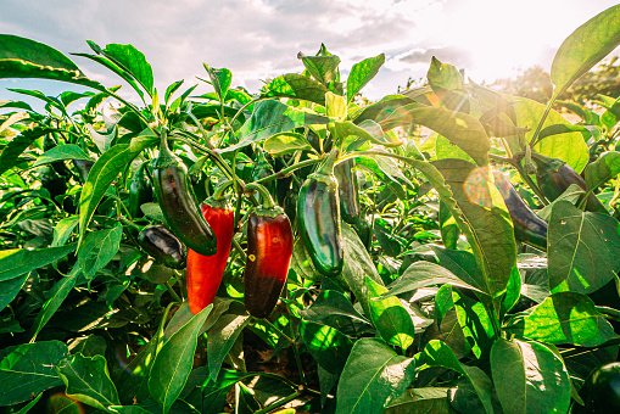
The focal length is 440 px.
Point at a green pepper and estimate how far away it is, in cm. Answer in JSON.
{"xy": [322, 219], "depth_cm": 28.3}
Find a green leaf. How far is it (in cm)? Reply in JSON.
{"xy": [481, 221], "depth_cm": 25.3}
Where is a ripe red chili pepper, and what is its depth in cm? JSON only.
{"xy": [267, 258], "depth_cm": 31.8}
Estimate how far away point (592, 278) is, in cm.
27.2
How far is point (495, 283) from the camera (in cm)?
25.9
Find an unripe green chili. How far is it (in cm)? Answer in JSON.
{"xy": [180, 202], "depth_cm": 29.2}
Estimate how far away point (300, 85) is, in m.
0.332
